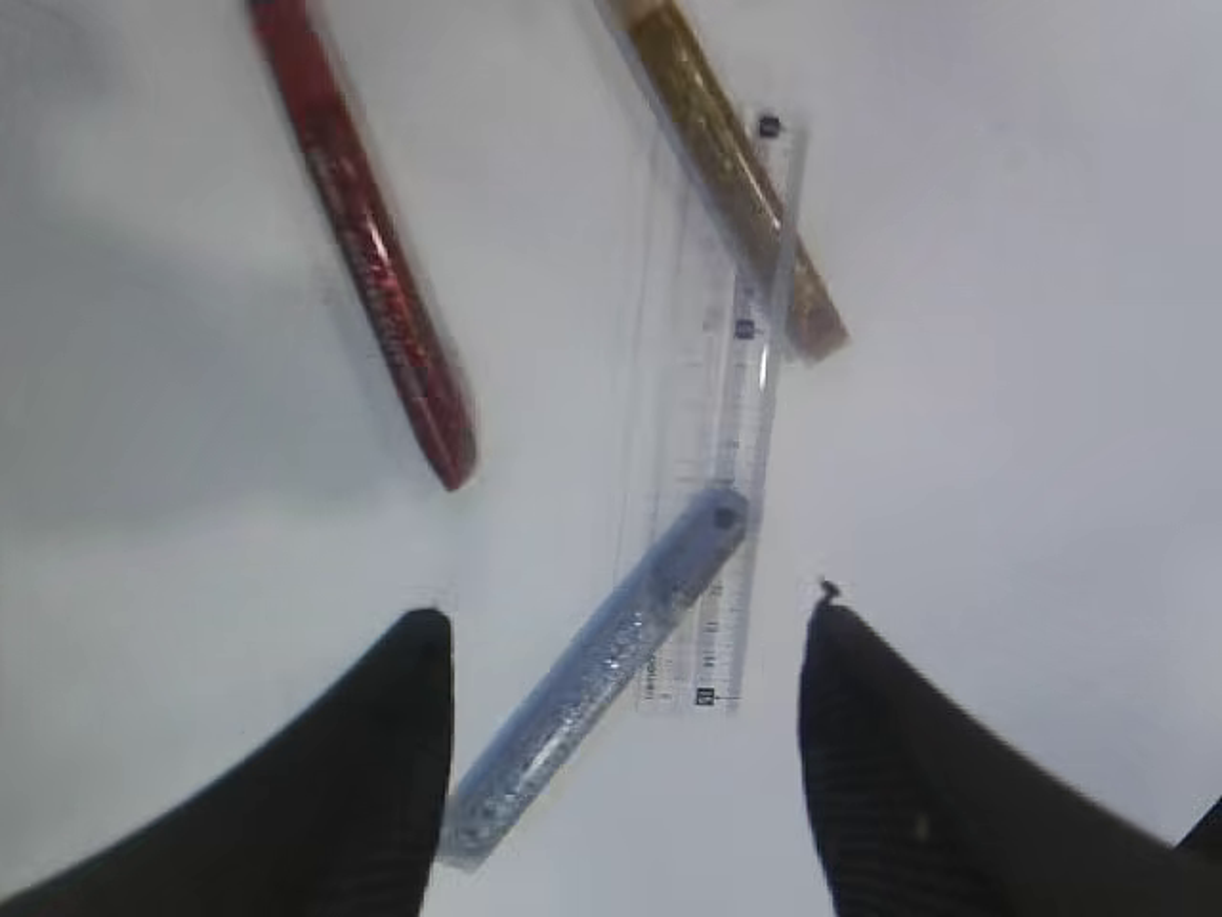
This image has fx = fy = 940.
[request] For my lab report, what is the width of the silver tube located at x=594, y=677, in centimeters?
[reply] Roughly 1.9 cm
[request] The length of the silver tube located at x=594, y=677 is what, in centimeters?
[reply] Roughly 13.4 cm
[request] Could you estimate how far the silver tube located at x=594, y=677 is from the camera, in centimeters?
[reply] Roughly 25.8 cm
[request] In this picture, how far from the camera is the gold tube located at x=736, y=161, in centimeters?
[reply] Roughly 23.5 cm
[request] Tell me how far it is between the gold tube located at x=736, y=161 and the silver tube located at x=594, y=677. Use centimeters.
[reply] Roughly 14.2 cm
